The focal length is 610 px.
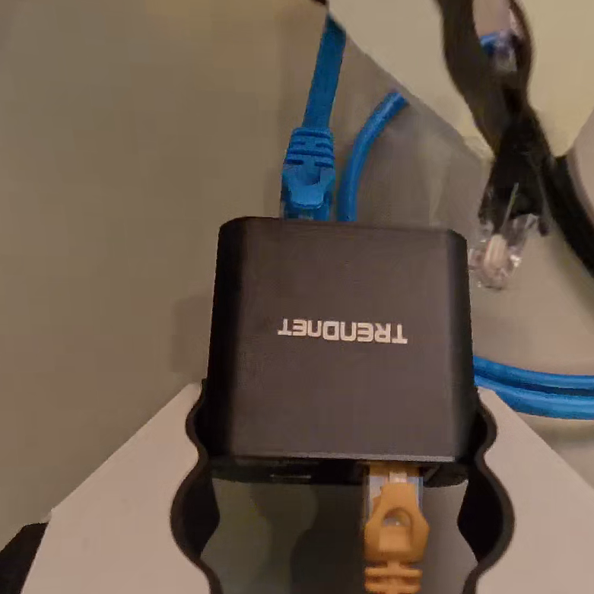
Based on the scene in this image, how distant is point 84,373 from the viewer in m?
0.198

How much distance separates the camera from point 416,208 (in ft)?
0.687

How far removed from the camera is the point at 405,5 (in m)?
0.146

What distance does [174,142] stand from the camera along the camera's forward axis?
0.242 m

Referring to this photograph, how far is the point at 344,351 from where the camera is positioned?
0.393 feet

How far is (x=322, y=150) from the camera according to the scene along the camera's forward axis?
0.496 ft

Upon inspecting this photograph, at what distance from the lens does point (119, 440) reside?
0.600ft
